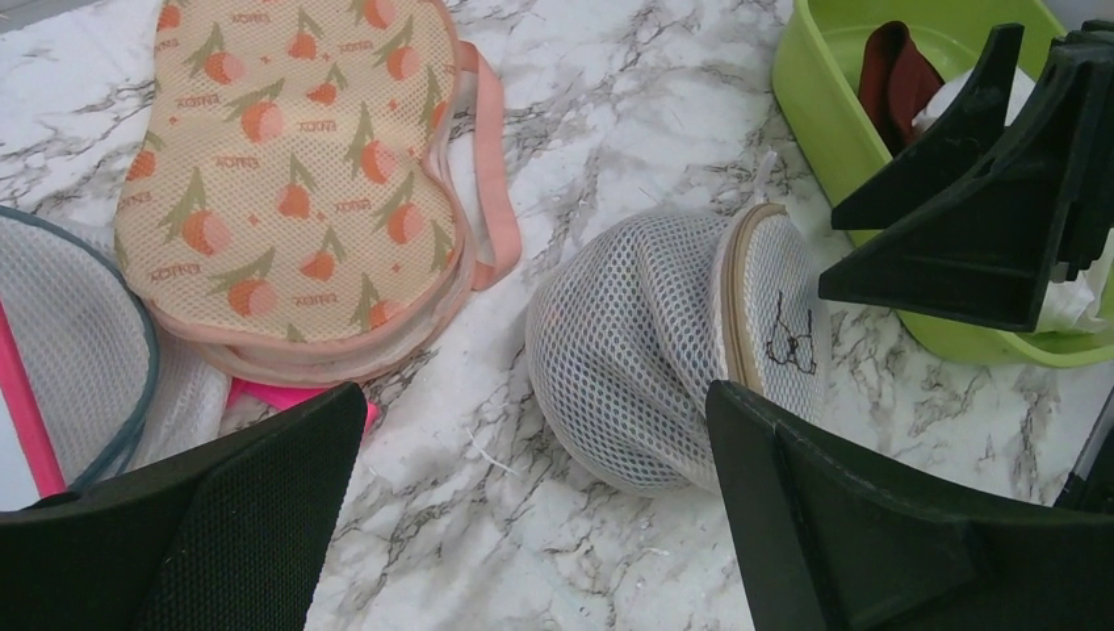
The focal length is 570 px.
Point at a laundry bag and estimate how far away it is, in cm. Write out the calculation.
Position in the image: (300, 259)
Edges: (122, 193), (506, 193)
Span in the image = 506 - 122 = 384 px
True span ≈ 21.4 cm
Depth = focal length × true span / span in the image = 570 × 21.4 / 384 = 31.8 cm
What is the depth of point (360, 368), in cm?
30.6
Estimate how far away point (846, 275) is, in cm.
25.2
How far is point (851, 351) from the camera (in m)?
0.42
